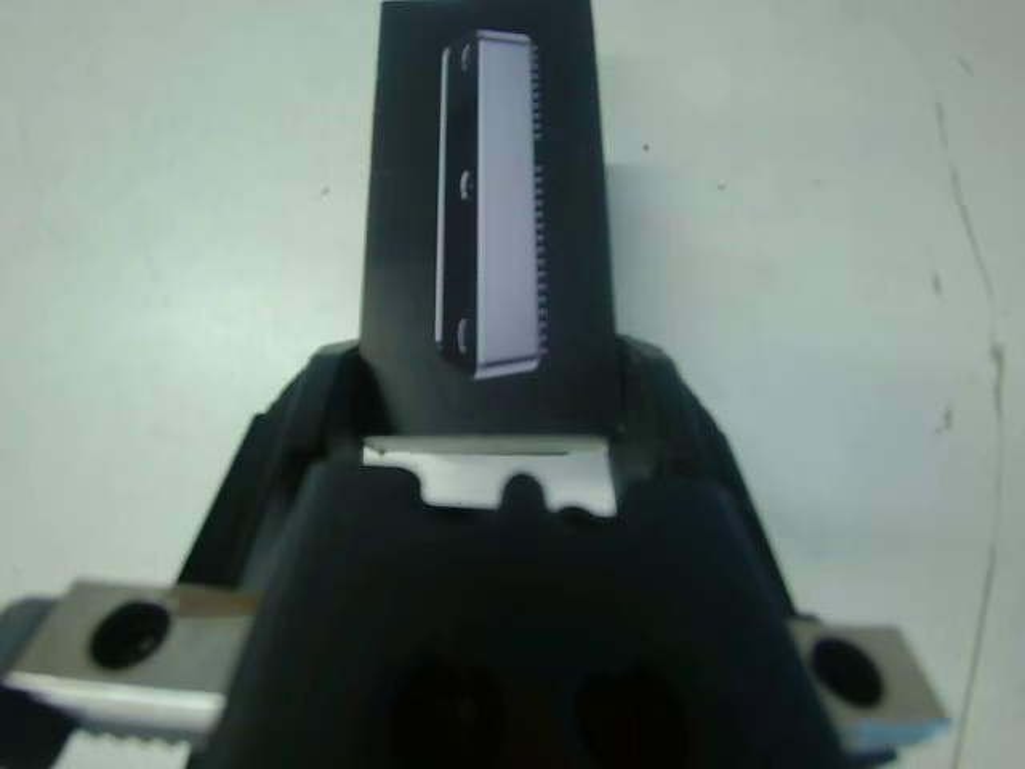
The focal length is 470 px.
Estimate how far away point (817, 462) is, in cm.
16.3
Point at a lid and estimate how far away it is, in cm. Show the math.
Pixel: (490, 210)
Endpoints: (367, 231), (605, 224)
Size in the image = √((605 - 367)² + (231 - 224)²) = 238 px
Actual size ≈ 5.3 cm
Depth = focal length × actual size / size in the image = 470 × 5.3 / 238 = 10.5 cm
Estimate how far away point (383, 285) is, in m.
0.10
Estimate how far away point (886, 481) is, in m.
0.16
